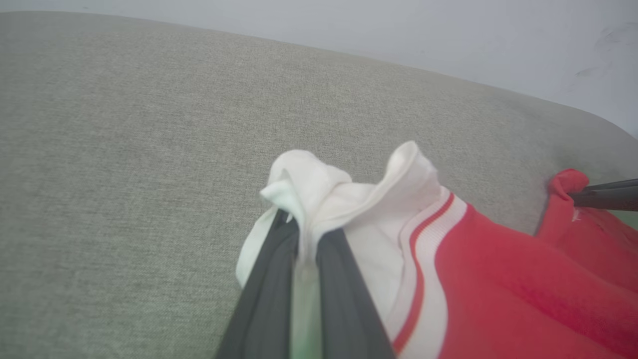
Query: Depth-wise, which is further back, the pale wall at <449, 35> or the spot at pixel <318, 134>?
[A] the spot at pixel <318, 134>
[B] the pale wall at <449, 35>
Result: [B] the pale wall at <449, 35>
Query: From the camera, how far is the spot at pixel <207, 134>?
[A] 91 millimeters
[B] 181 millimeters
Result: [B] 181 millimeters
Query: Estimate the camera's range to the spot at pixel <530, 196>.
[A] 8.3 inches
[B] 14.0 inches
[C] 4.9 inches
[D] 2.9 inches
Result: [A] 8.3 inches
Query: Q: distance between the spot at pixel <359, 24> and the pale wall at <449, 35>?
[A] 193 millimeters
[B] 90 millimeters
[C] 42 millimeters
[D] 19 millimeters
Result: [A] 193 millimeters
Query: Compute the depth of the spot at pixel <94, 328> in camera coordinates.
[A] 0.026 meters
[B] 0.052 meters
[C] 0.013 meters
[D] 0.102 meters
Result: [D] 0.102 meters
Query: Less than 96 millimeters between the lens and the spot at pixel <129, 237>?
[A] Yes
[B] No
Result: [B] No
